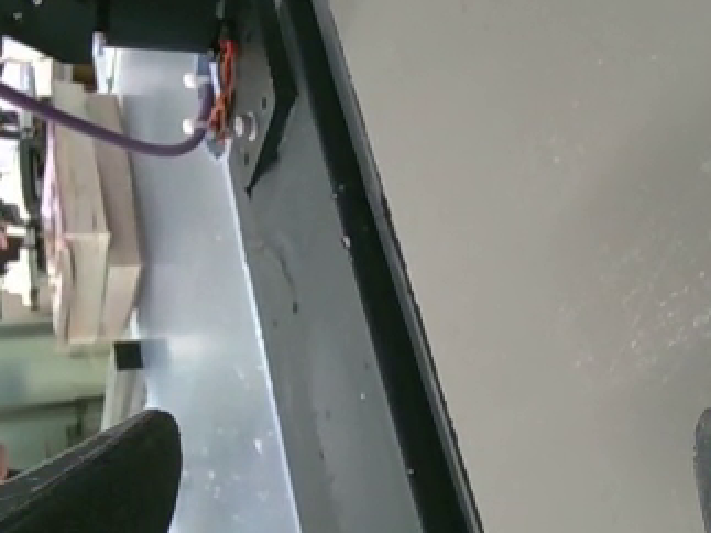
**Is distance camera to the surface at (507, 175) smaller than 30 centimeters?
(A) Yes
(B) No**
(A) Yes

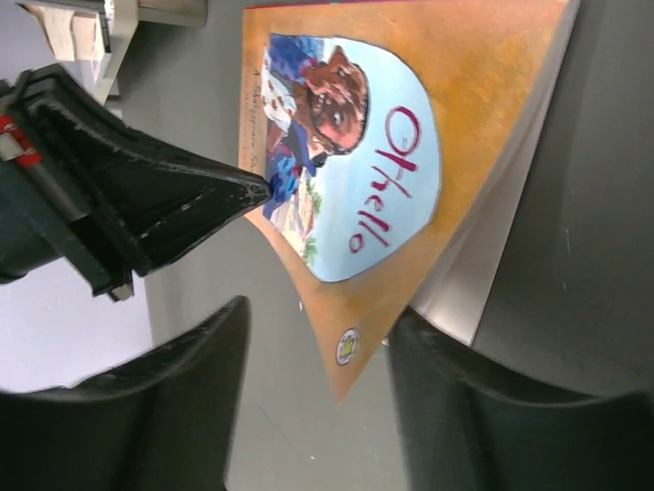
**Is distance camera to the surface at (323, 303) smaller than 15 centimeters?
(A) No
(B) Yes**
(A) No

